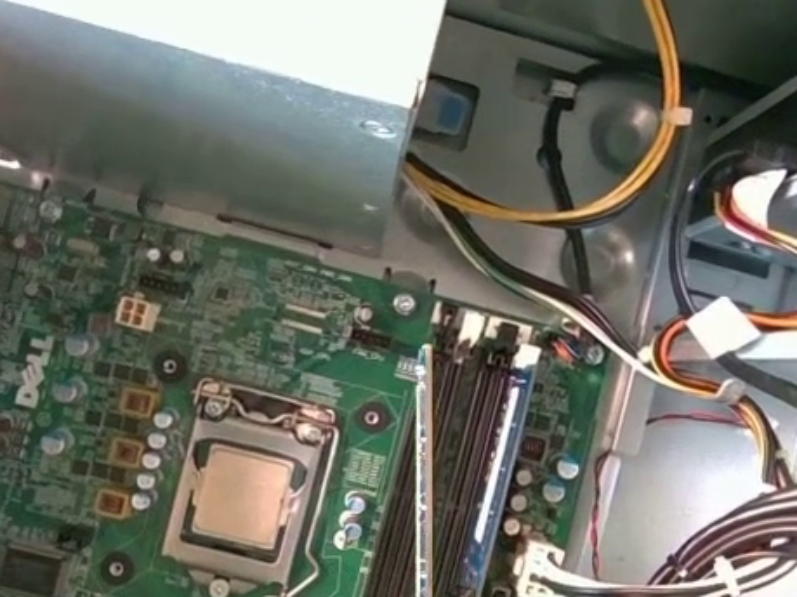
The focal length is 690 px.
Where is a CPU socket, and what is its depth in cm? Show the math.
Pixel: (261, 448)
Opposite edges: (228, 578), (272, 394)
Size in pixels = √((272 - 228)² + (578 - 394)²) = 189 px
Real size ≈ 6.7 cm
Distance = focal length · real size / size in pixels = 690 · 6.7 / 189 = 24.5 cm
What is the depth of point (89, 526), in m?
0.245
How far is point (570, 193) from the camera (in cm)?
26.8
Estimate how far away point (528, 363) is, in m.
0.231
